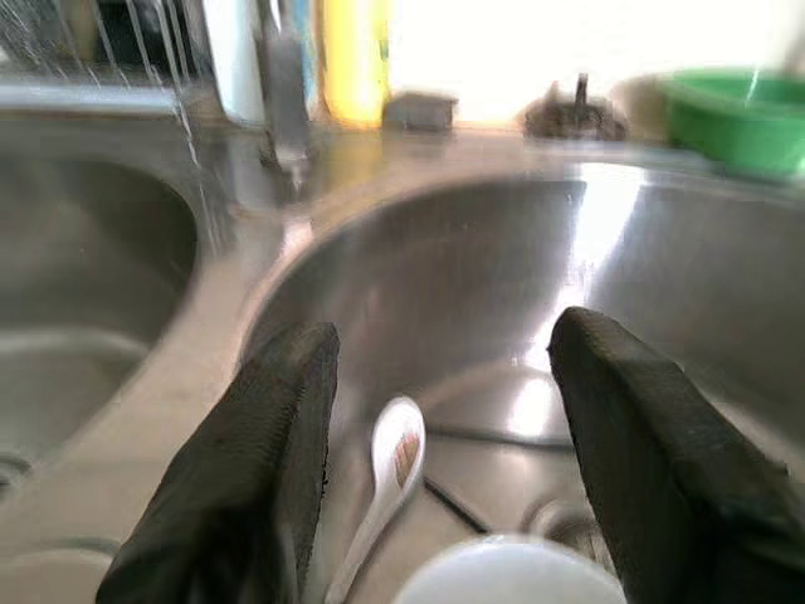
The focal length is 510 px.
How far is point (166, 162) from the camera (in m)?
0.334
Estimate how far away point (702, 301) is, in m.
0.342
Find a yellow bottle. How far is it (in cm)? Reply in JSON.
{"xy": [354, 24], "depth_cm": 33.8}
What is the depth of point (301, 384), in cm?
7.2
